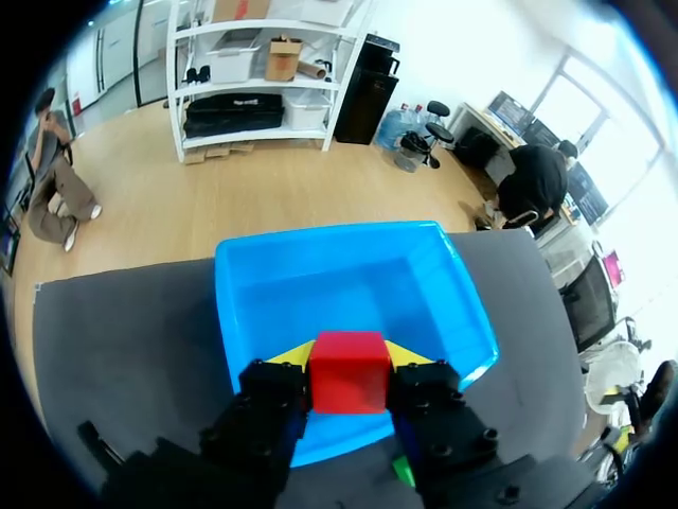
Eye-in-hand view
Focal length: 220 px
Input: Tell me the distance from the viewpoint to the spot at <534, 322>.
Output: approximately 31.5 centimeters
Input: From where the camera stands, is the spot at <392, 320> or the spot at <181, 153> closer?
Output: the spot at <392, 320>
Input: Which one is closer up, the spot at <433, 285> or the spot at <462, 357>?
Output: the spot at <462, 357>
Input: What's the distance to the spot at <423, 73> from the camera position?
Output: approximately 136.9 centimeters
Input: From this vantage point, how far off is the spot at <292, 129>?
Output: approximately 135.0 centimeters
Input: How much is the distance from the spot at <534, 322> to the spot at <462, 357>?
Output: approximately 26.5 centimeters
